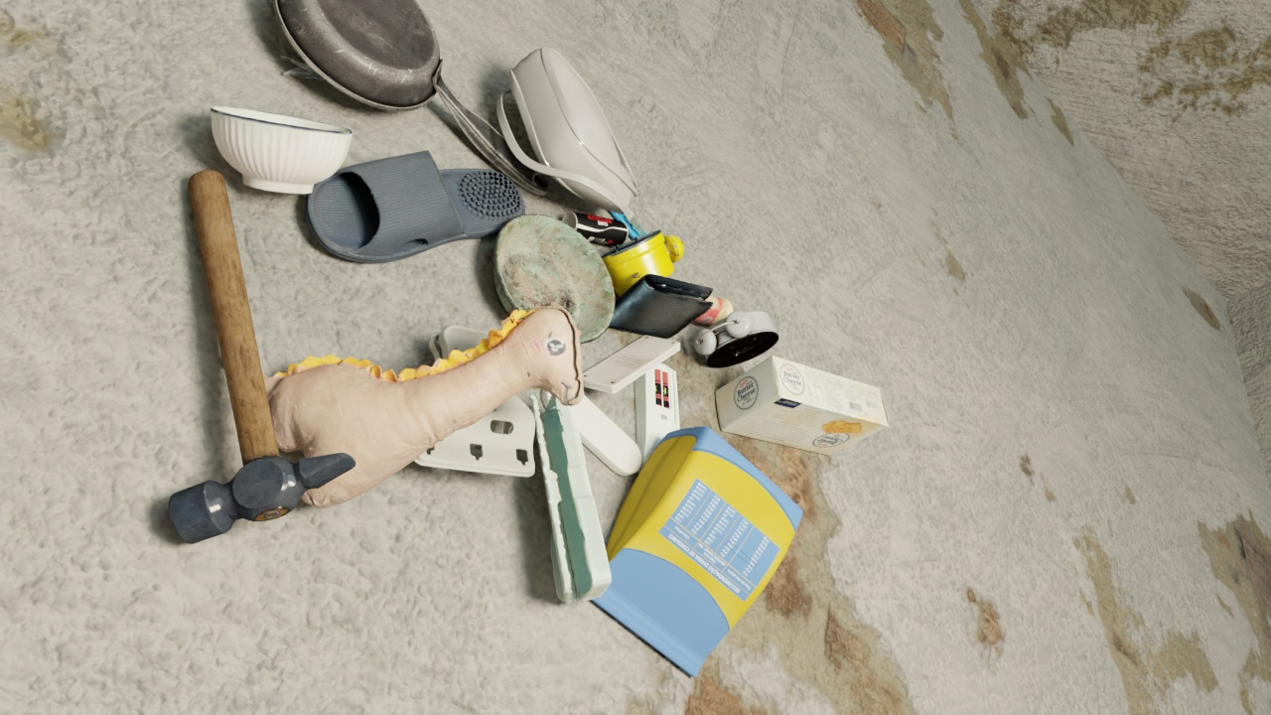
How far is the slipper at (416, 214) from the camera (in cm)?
91.6
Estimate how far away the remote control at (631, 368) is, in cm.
102.2
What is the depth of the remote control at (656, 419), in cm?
103.1
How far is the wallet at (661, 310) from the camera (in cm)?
105.8
